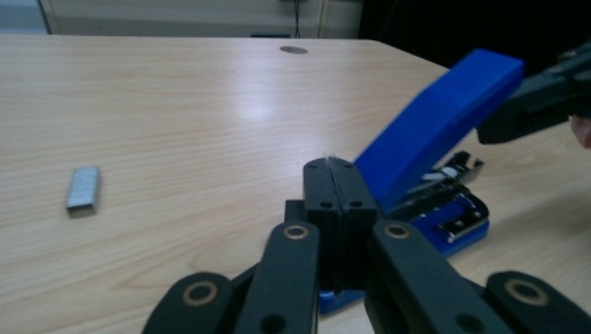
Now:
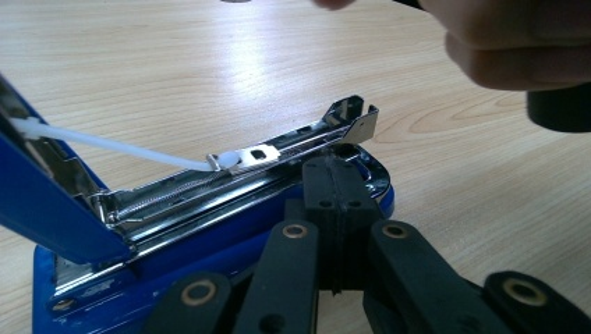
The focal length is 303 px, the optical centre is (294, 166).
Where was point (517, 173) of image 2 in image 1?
[566, 211]
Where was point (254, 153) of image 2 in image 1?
hidden
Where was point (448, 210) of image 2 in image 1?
[523, 234]
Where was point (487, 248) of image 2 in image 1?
[558, 262]
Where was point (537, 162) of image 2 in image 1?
[578, 204]
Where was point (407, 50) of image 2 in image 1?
hidden
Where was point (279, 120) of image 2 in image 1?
hidden
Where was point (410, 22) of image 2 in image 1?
hidden
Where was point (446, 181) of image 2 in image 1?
[516, 214]
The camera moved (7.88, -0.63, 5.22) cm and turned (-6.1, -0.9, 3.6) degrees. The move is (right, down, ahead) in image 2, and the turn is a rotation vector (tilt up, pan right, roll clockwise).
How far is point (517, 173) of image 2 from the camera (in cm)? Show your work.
Same point in image 1: (566, 211)
Lens distortion: small
Without the rotation = (566, 211) rotated by (6.1, 0.9, -3.6) degrees = (574, 161)
Shift in x = 574 - 517 = 57 px
Pixels from centre = 574 - 294 = 280 px
Depth = (focal length * move right - pixels from centre * move ahead) / shift = (303 * 7.88 - 280 * 5.22) / 57 = (2387.64 - 1461.6) / 57 = 926.04 / 57 = 16.2 cm
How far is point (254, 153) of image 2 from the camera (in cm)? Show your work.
Same point in image 1: hidden, so can't triangulate
Depth ~ 9.5 cm
